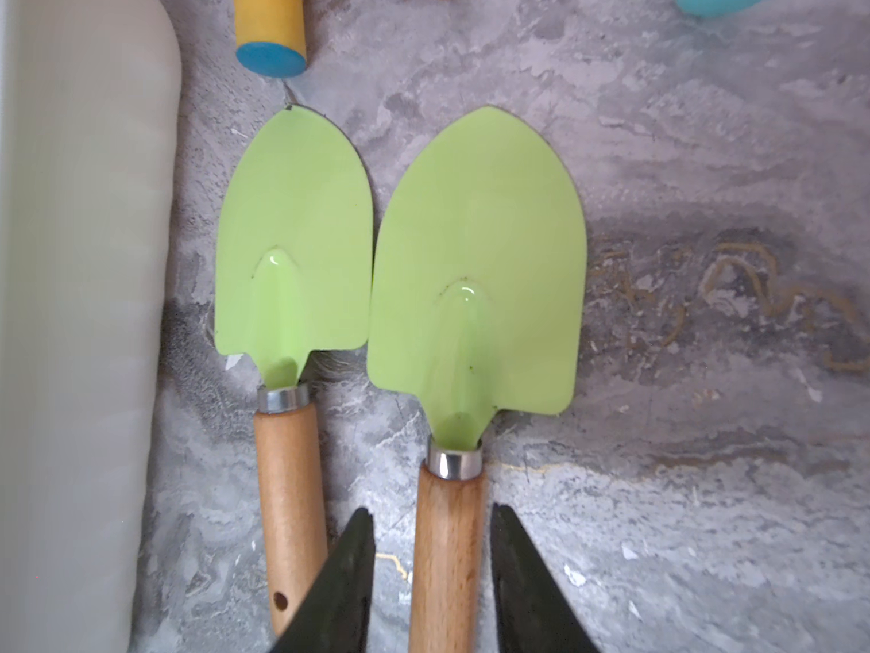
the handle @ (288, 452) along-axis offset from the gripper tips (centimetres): 4.0
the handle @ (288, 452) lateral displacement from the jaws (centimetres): 5.4 to the left
